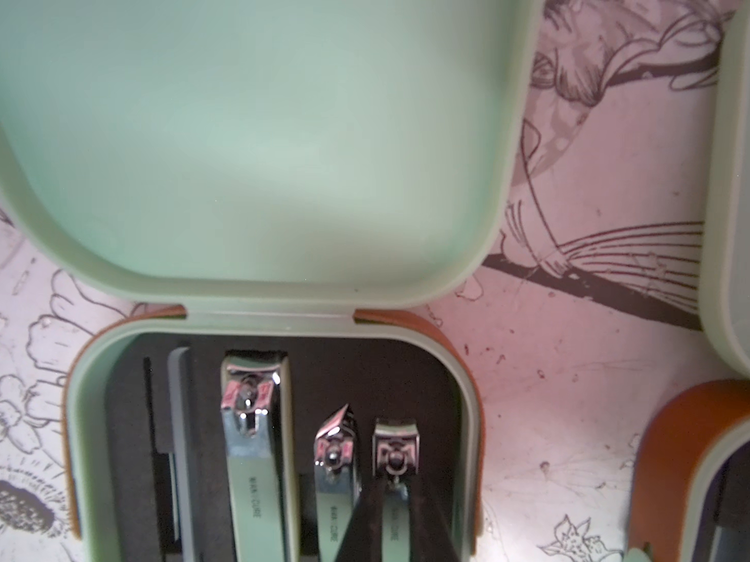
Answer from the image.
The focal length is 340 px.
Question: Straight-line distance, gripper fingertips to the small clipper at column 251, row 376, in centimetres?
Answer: 5.0

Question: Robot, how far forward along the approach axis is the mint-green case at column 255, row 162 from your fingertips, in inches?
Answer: 0.5

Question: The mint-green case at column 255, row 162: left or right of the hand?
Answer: left

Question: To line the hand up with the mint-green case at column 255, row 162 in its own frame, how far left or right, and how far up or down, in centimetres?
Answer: left: 3.0, up: 8.0

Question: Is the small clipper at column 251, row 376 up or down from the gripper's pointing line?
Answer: up

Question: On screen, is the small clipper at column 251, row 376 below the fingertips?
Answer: no

